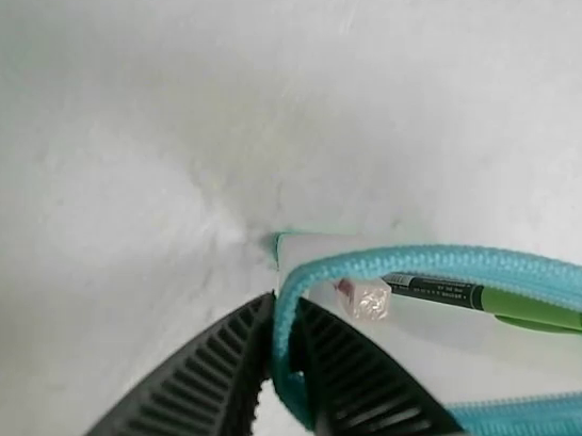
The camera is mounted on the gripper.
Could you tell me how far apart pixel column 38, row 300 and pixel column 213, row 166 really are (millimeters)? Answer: 125 mm
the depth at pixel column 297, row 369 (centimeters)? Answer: 12.1 cm
